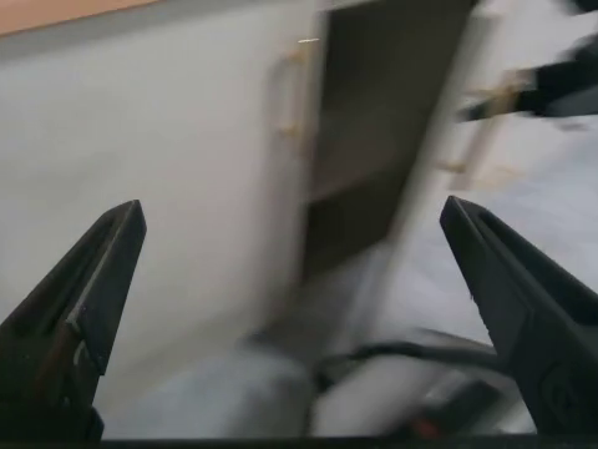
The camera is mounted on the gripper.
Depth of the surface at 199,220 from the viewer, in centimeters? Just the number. 53.9
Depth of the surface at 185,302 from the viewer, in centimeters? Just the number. 67.3
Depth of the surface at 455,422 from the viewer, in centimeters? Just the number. 67.6
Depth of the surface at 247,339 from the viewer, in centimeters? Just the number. 91.0
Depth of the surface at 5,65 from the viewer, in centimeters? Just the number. 26.1
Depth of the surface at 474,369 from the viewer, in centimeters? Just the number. 73.9
